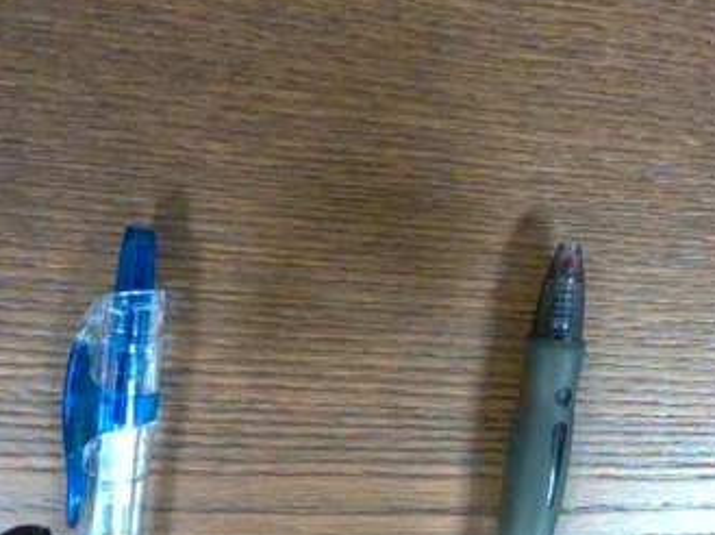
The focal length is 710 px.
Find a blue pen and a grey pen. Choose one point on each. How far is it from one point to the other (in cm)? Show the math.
Blue pen: pixel (118, 346), depth ≈ 11.7 cm
Grey pen: pixel (542, 422), depth ≈ 12.6 cm
Difference across the image ≈ 7.3 cm
Depth difference = 12.6 − 11.7 = 0.9 cm
Straight-line distance = √(difference across the image² + depth difference²) = √(7.3² + 0.9²) = 7.4 cm
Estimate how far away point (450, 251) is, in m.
0.13
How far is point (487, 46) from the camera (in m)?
0.12
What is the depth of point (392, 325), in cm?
13.0
